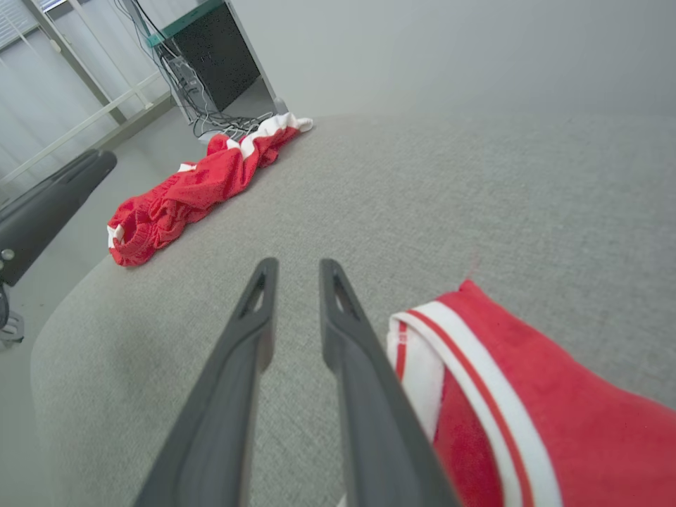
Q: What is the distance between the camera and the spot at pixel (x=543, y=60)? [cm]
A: 51 centimeters
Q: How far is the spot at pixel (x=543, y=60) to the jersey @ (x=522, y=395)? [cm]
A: 56 centimeters
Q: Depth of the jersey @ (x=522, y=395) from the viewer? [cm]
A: 12 centimeters
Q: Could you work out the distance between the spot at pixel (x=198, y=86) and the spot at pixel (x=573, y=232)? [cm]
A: 220 centimeters
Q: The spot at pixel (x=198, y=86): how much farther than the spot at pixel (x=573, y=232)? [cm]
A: 173 centimeters
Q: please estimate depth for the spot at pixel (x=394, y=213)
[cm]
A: 26 centimeters
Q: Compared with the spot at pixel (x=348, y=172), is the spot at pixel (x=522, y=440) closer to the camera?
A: yes
